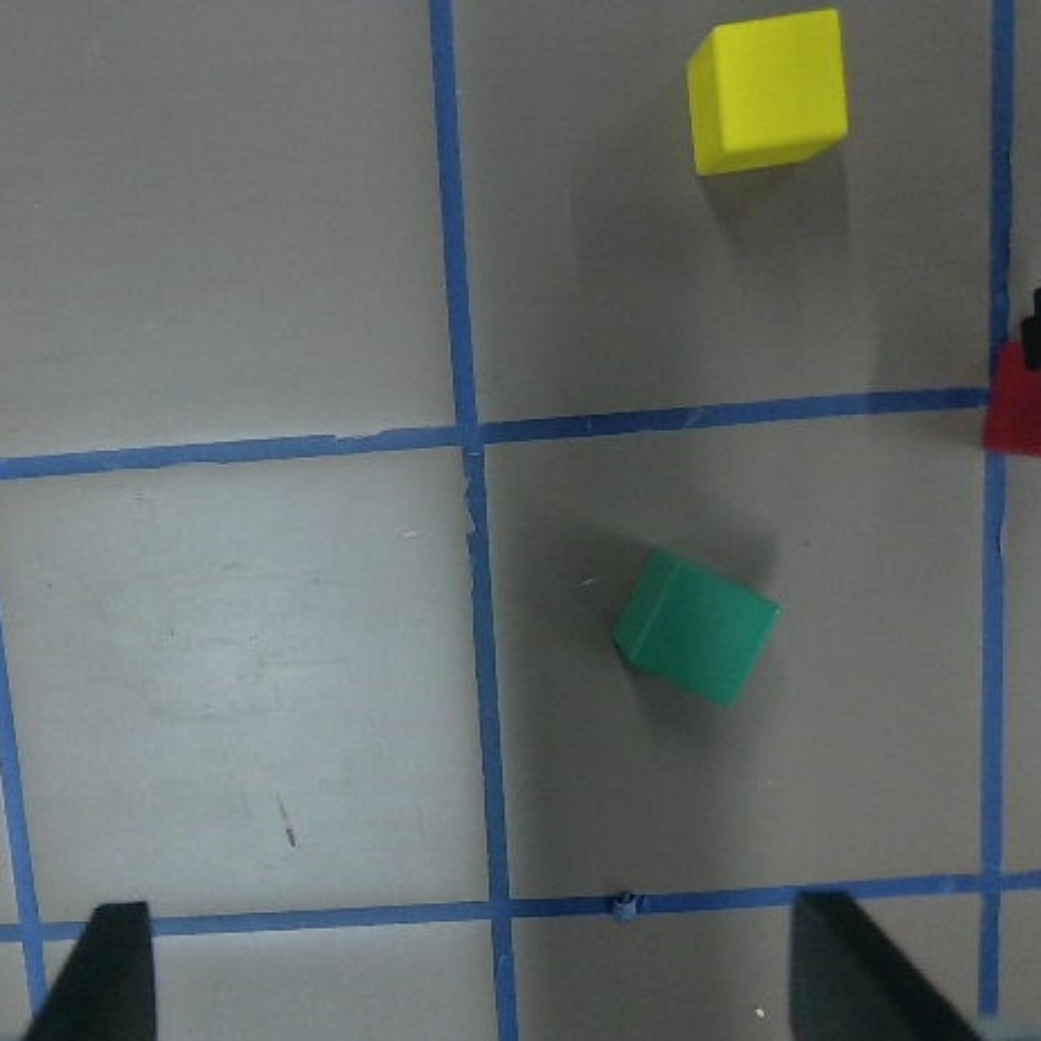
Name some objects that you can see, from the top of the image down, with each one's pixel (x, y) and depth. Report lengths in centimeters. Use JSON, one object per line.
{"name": "yellow cube", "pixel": [769, 91], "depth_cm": 41.7}
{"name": "green cube", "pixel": [686, 623], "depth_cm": 44.9}

